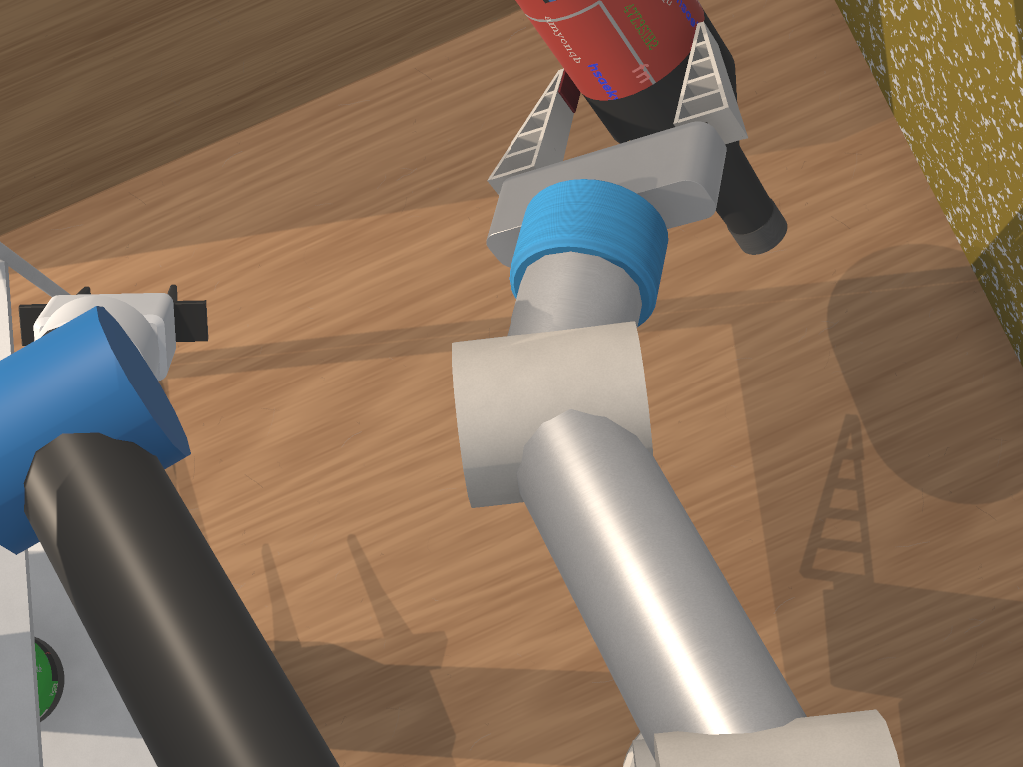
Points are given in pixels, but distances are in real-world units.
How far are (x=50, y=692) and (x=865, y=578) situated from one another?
57.9 centimetres

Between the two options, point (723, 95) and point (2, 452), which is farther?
point (723, 95)

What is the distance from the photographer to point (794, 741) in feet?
1.88

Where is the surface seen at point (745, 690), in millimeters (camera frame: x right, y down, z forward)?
(84, 110, 594)

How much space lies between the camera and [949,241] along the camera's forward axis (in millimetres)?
1219

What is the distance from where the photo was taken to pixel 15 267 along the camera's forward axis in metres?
0.94

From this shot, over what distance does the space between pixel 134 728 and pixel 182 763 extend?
59.8 centimetres

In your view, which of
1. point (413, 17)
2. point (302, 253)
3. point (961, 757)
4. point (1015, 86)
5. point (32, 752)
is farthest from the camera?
point (413, 17)

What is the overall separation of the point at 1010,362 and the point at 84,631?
0.70 metres

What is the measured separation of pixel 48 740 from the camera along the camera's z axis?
1.18m

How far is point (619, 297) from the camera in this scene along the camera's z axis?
737 millimetres

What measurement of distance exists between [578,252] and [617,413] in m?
0.09

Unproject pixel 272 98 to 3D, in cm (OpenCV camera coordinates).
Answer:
(-21.1, -25.1, 146.2)

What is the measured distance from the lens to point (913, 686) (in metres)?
1.16

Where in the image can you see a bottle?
[646,87]

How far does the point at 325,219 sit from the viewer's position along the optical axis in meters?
1.25

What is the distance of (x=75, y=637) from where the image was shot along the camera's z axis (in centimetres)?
119.3

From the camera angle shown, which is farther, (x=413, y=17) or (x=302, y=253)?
(x=413, y=17)
